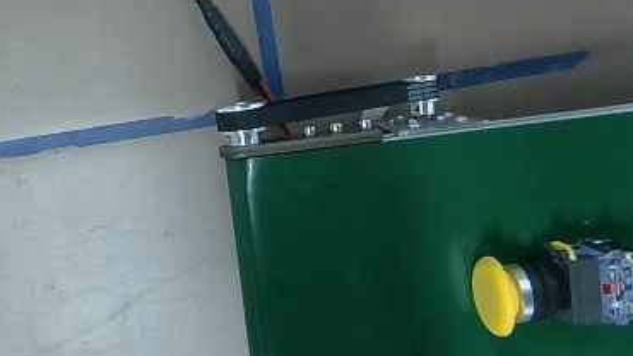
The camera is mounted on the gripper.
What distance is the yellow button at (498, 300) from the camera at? Approximately 16 inches
